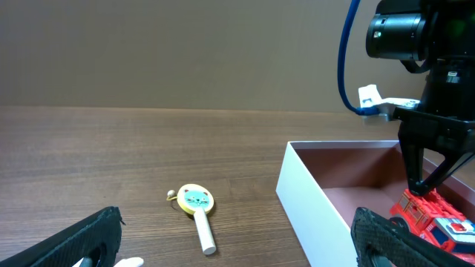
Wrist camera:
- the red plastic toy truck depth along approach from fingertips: 13.9 centimeters
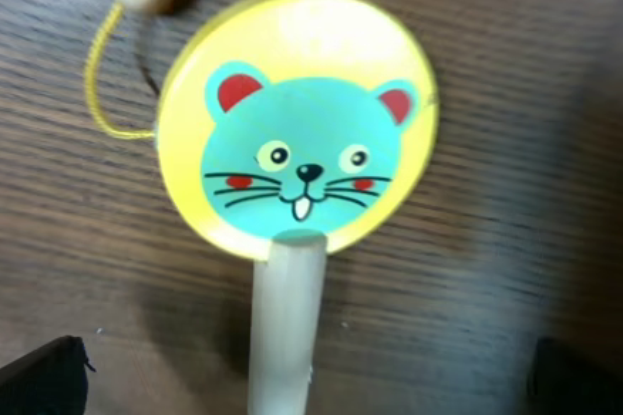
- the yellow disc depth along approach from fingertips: 0.5 centimeters
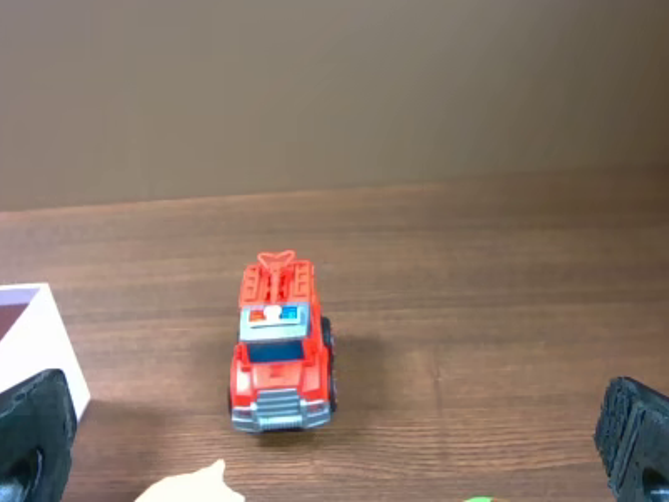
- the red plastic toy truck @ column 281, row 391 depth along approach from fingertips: 15.6 centimeters
